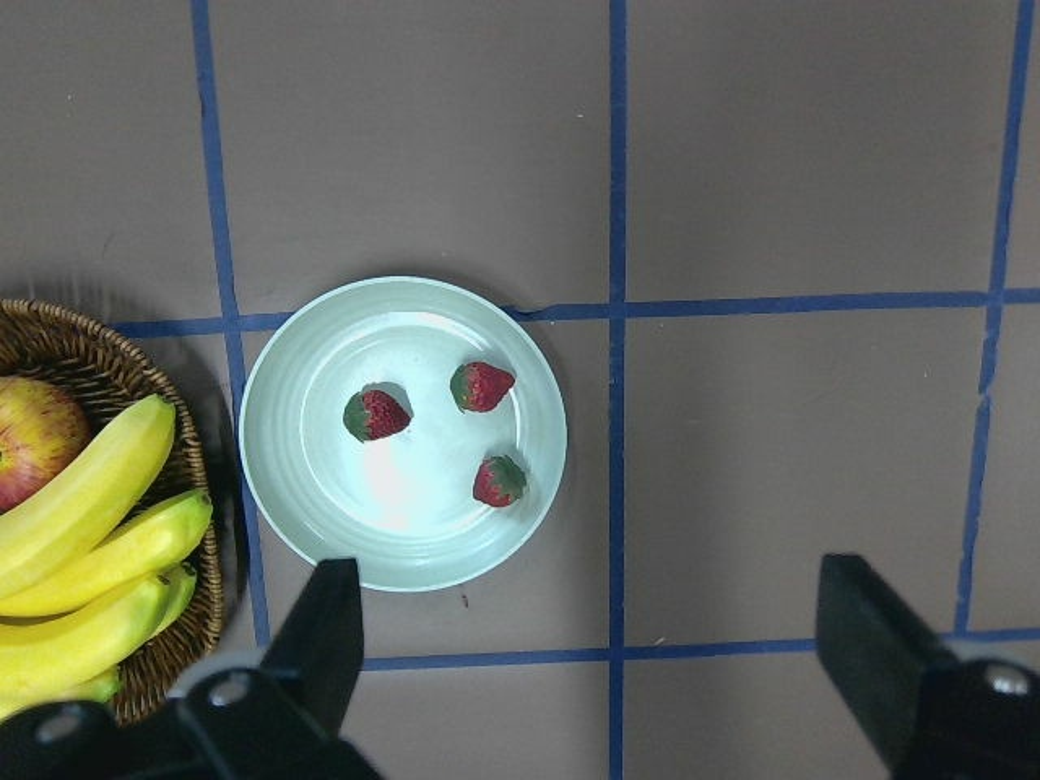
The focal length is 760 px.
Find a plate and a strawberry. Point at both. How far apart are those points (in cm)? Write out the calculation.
Plate: at (387, 502), depth ~ 48.3 cm
Strawberry: at (481, 385), depth ~ 45.1 cm
Gap across the image ~ 9.7 cm
Depth gap = 48.3 - 45.1 = 3.2 cm
Total distance = sqrt(gap across the image**2 + depth gap**2) = sqrt(9.7**2 + 3.2**2) = 10.2 cm
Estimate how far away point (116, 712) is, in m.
0.475
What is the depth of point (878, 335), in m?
0.478
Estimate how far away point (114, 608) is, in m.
0.422
